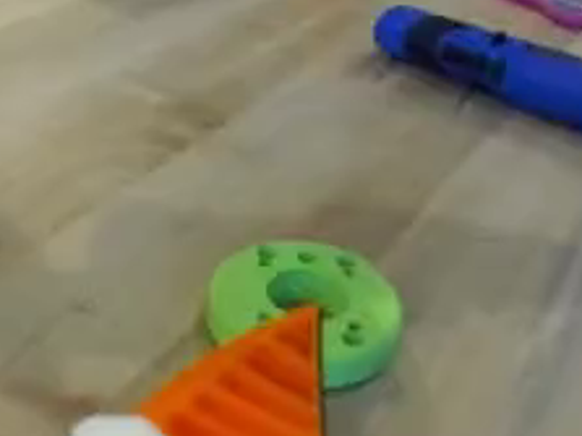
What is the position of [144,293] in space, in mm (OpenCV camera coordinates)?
(-68, 36, 446)

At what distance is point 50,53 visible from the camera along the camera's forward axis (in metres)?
0.65

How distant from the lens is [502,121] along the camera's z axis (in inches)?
26.12

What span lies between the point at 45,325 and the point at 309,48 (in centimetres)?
36.7

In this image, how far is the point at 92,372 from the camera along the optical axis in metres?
0.40

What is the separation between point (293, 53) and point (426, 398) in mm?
358

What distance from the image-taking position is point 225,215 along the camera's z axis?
51.3 cm

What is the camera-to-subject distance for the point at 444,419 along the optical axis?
0.40 m

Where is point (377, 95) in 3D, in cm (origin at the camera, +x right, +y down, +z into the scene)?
(6.0, -8.4, 66.8)

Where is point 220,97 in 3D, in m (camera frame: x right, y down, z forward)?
(-0.045, -0.077, 0.627)

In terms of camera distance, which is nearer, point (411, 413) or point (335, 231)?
point (411, 413)

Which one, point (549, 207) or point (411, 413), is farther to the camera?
point (549, 207)

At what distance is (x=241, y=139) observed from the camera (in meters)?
0.58

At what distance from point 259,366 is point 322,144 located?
0.43 meters

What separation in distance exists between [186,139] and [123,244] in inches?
4.60

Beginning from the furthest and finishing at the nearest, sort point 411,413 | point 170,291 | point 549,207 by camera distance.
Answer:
point 549,207 → point 170,291 → point 411,413

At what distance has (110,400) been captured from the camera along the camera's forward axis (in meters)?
0.38

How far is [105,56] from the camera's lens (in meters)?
0.65

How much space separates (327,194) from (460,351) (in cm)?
14.1

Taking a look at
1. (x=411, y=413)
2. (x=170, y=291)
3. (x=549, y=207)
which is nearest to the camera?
(x=411, y=413)

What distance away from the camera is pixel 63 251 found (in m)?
0.47

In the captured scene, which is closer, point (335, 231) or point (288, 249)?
point (288, 249)

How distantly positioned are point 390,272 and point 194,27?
0.30 m
